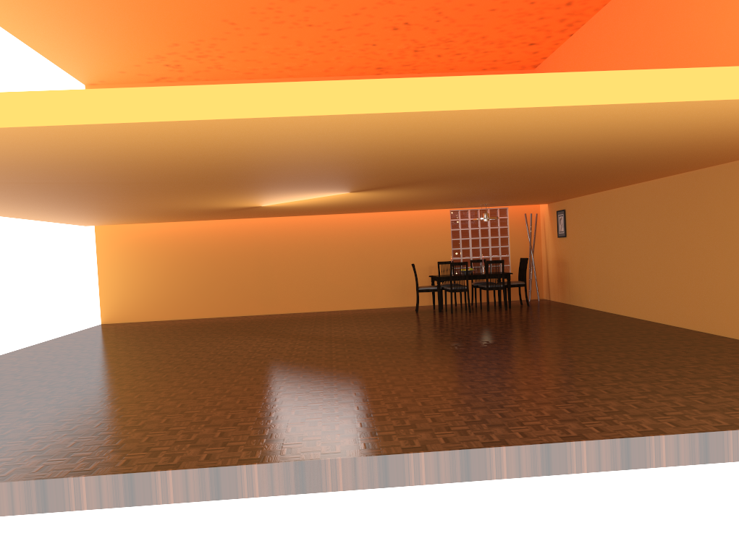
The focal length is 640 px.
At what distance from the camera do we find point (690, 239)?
694 centimetres

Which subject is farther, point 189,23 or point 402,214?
point 402,214

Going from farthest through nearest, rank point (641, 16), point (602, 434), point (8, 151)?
point (641, 16)
point (8, 151)
point (602, 434)

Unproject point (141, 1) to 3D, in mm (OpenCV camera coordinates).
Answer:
(-2756, -3329, 7761)

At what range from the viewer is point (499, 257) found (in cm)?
1178

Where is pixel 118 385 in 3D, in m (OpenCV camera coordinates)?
(-2.14, 0.93, 5.48)

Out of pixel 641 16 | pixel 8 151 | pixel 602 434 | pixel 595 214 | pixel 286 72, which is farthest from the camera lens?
pixel 286 72

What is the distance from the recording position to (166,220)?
1057 centimetres

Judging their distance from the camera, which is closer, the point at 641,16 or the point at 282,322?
the point at 641,16

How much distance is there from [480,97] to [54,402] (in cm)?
391

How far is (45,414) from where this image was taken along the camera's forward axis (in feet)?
14.9

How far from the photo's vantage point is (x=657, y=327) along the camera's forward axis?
287 inches

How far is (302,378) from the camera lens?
537 cm

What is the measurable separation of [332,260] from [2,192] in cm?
653

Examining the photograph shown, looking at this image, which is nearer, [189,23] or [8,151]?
[8,151]

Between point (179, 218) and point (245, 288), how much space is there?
1.99 m

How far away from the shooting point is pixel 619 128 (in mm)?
3971

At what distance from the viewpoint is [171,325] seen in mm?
10539

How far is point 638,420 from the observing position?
3625 mm

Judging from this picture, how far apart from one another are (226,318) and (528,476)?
28.1 feet

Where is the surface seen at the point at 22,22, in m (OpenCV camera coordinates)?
(-4.45, -3.26, 8.22)

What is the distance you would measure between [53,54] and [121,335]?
4284 mm

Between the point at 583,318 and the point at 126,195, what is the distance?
5846mm
